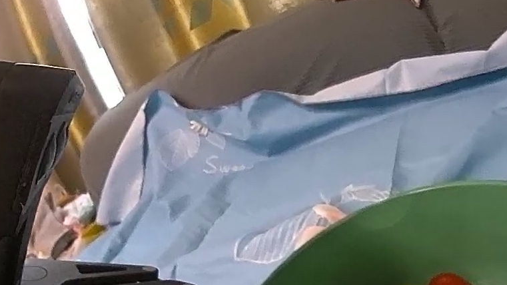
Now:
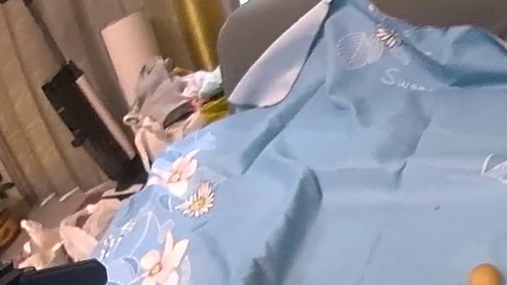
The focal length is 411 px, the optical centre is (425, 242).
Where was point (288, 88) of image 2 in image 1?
[137, 199]
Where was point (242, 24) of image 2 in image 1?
[95, 143]
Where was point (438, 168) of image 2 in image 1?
[201, 264]
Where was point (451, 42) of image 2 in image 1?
[247, 114]
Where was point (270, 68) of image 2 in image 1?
[119, 184]
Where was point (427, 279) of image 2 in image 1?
out of view
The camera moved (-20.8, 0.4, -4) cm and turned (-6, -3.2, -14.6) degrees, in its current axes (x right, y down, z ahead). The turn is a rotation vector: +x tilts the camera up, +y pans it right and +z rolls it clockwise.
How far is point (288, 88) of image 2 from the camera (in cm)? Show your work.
In image 1: (137, 199)
Lens distortion: too large to triangulate
Depth ~ 67.0 cm
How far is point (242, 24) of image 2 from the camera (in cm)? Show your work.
In image 1: (95, 143)
Lens distortion: too large to triangulate
Depth ~ 65.4 cm
